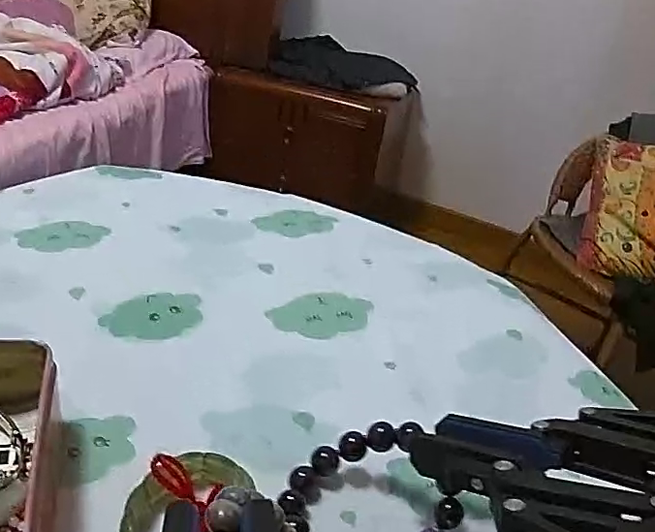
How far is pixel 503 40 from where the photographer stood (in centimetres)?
174.1

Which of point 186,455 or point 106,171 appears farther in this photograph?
point 106,171

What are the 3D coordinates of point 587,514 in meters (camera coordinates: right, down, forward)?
(0.087, 0.074, 0.167)

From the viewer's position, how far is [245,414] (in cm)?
29.5

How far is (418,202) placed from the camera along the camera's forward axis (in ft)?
6.705

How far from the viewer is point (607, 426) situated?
22.8 cm

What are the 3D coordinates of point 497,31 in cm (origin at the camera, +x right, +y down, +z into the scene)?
(55.5, -74.4, 173.4)

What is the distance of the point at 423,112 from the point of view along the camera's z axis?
1.915 meters

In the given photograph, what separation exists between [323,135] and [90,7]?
31.40 inches

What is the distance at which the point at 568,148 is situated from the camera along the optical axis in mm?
1815

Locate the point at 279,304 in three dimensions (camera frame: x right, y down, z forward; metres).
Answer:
(-0.031, 0.025, 0.386)

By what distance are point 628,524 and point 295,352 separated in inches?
8.82

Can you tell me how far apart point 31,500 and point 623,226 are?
1.154 metres

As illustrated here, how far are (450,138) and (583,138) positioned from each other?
447mm

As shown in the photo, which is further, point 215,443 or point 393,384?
point 393,384

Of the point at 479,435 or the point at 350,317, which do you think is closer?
the point at 479,435

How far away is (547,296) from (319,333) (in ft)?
3.235

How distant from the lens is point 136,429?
0.270 meters

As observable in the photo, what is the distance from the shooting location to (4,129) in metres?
1.058

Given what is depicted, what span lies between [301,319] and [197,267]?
85 millimetres

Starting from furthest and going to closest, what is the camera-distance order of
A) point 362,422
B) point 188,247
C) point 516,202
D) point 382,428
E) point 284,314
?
point 516,202 > point 188,247 > point 284,314 > point 362,422 > point 382,428

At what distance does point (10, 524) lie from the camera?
0.651 ft

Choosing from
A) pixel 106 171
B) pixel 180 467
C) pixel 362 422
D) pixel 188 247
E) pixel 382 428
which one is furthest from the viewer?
pixel 106 171
